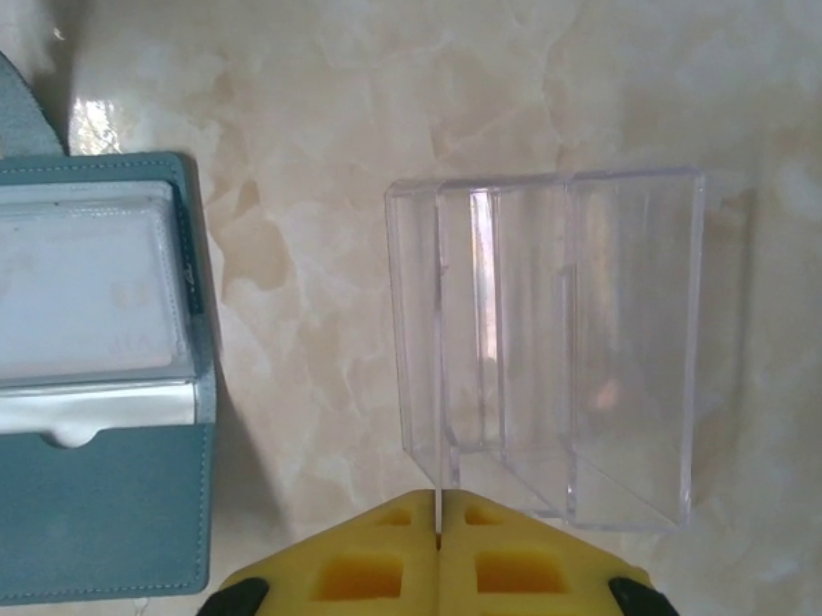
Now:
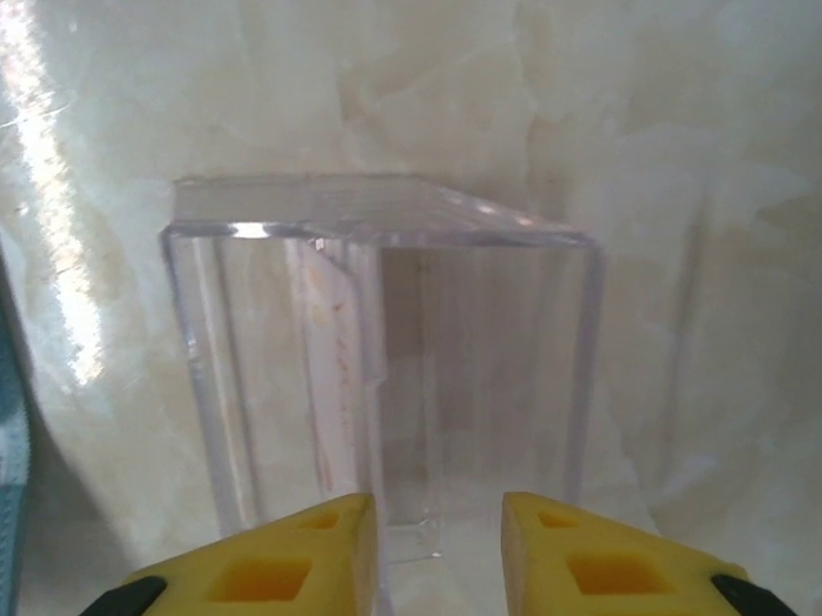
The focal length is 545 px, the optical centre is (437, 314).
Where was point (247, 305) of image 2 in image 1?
[369, 285]
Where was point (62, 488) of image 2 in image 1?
[232, 433]
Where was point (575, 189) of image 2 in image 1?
[592, 192]
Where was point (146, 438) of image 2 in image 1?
[294, 391]
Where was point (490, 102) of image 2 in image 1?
[530, 138]
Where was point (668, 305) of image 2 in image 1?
[667, 272]
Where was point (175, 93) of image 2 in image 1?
[328, 145]
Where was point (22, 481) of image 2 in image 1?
[212, 420]
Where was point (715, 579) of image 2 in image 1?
on the gripper
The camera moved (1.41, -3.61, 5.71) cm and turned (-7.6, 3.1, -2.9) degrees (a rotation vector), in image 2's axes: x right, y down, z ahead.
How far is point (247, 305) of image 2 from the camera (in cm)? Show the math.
Same point in image 1: (369, 285)
Lens distortion: small
Without the rotation = (369, 285) rotated by (7.6, -3.1, 2.9) degrees = (341, 207)
Disparity in y = 207 - 305 = -98 px
Pixels from centre = 207 - 314 = -107 px
Depth = (focal length × move down - pixels from centre × move ahead) / disparity = (545 × (-3.61) - (-107) × 5.71) / (-98) = (-1967.45 - (-610.97)) / (-98) = -1356.48 / (-98) = 13.8 cm
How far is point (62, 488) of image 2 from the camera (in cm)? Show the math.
Same point in image 1: (232, 433)
Lens distortion: small
Without the rotation = (232, 433) rotated by (7.6, -3.1, 2.9) degrees = (198, 350)
Disparity in y = 350 - 488 = -138 px
Pixels from centre = 350 - 314 = 36 px
Depth = (focal length × move down - pixels from centre × move ahead) / disparity = (545 × (-3.61) - 36 × 5.71) / (-138) = (-1967.45 - 205.56) / (-138) = -2173.01 / (-138) = 15.7 cm
